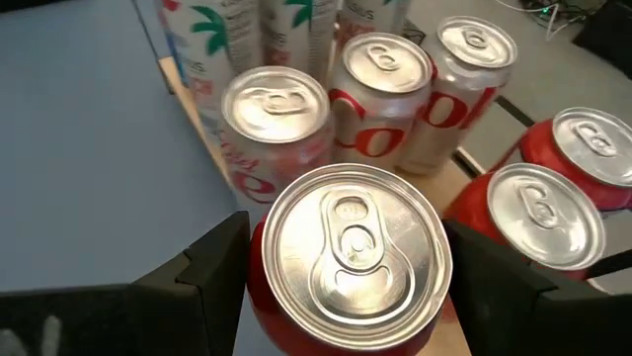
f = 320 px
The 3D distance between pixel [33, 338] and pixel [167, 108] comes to 15.2 inches.
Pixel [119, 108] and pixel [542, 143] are 16.2 inches apart.
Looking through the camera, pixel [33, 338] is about 1.4 inches away.
